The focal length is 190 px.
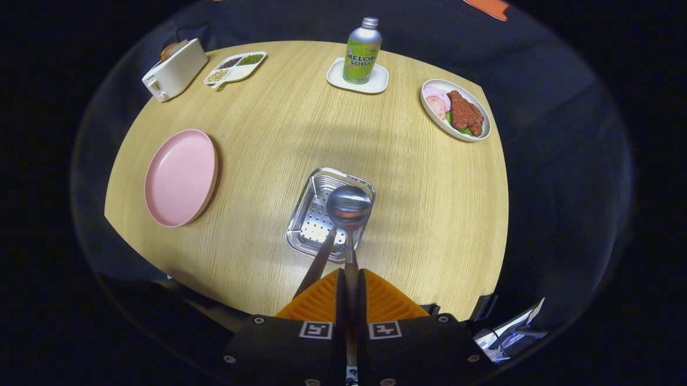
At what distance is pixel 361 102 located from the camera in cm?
36.6

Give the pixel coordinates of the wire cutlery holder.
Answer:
(312,223)

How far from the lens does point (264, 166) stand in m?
0.32

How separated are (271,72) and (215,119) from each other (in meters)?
0.20

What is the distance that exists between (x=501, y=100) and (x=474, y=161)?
45.0 cm

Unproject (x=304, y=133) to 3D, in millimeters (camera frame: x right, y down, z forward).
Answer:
(-74, -125, 337)

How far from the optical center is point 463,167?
0.34m

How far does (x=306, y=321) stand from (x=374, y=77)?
510 mm

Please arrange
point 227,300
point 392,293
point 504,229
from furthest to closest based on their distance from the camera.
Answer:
point 504,229 → point 227,300 → point 392,293

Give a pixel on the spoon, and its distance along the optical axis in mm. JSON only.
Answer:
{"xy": [348, 208], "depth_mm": 166}

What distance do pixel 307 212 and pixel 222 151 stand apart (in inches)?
8.83

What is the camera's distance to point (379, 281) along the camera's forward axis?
116mm

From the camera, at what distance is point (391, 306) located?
0.275 feet

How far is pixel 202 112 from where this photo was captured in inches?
13.16

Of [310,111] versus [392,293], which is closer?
[392,293]

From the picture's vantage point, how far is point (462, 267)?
0.983 feet

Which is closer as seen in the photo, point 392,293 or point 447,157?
point 392,293

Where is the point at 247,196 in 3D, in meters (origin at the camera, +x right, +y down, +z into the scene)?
(-0.165, 0.006, 0.303)

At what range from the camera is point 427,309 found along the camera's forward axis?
0.27 m
